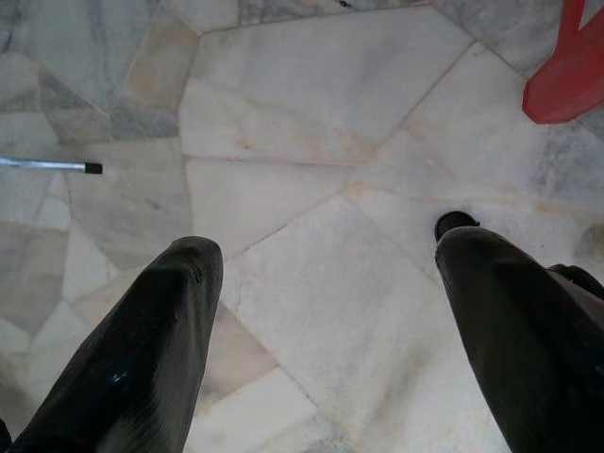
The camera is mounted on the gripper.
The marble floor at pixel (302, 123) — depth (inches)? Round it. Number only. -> 26
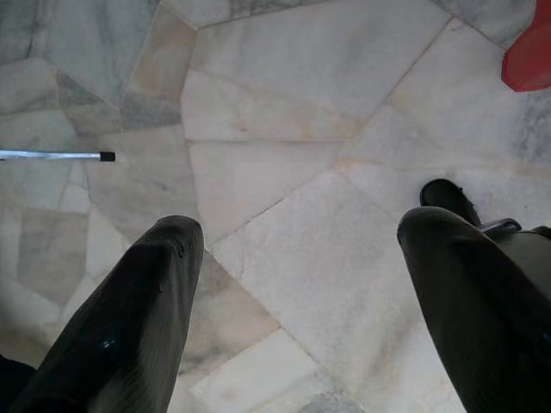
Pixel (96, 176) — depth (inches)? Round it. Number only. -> 33
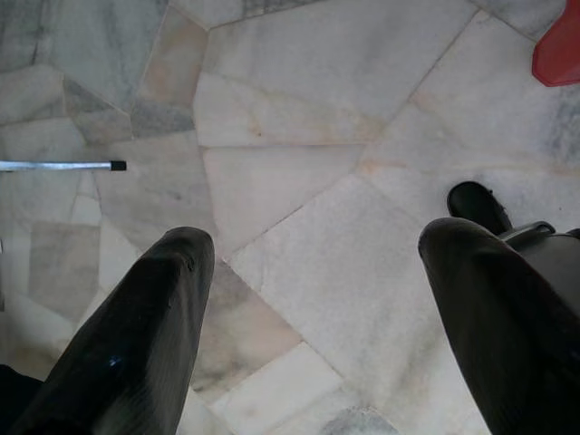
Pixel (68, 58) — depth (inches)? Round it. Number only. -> 33
